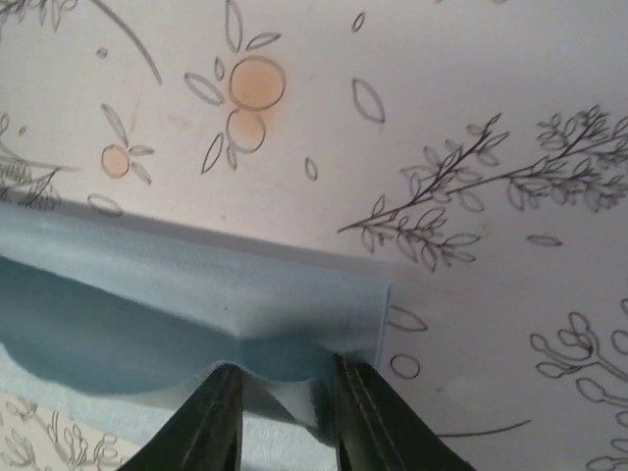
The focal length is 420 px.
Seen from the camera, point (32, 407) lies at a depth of 13.2 cm.
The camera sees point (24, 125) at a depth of 10.9 cm.
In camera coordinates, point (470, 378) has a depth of 9.0 cm.
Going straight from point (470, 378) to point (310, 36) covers 7.8 cm.
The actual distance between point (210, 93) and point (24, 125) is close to 5.8 cm.
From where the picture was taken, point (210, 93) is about 9.3 cm away.
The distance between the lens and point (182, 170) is 9.9 cm.
